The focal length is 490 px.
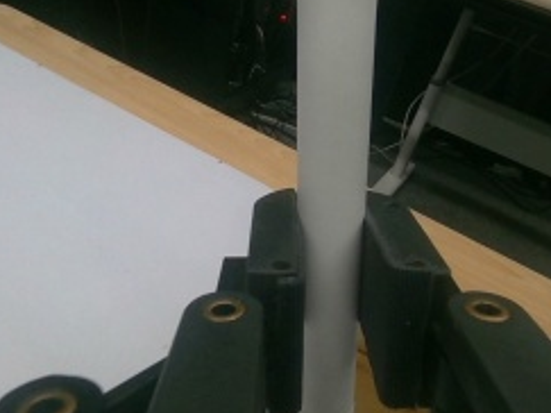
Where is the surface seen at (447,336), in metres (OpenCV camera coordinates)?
(0.024, 0.018, 0.070)

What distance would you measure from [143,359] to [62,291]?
5.8 cm

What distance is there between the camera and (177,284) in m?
0.273

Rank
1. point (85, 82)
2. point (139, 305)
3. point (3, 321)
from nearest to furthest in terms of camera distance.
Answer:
point (3, 321), point (139, 305), point (85, 82)

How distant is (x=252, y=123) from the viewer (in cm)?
180.9

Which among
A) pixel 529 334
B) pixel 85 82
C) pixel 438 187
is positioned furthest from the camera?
pixel 438 187

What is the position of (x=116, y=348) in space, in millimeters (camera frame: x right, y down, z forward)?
(-75, 67, 233)

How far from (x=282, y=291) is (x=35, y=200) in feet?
0.878

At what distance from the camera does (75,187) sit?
316 mm

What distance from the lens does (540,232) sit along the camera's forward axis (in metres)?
1.702

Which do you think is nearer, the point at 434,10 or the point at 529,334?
the point at 529,334

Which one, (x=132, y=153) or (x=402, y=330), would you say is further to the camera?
(x=132, y=153)

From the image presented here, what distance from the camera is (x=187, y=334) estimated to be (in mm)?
65

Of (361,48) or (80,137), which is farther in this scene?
(80,137)

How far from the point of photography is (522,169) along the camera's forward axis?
1.908 m

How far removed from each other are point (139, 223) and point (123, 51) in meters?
1.205

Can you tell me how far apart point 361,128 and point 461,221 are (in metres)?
1.668

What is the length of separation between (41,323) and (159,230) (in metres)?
0.090

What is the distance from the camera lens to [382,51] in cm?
165.6

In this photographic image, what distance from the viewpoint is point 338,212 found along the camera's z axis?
0.089m

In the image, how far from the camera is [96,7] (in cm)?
127.3

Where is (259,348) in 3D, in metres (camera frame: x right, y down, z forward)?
(-0.002, 0.018, 0.063)

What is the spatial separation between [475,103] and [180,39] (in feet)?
3.032
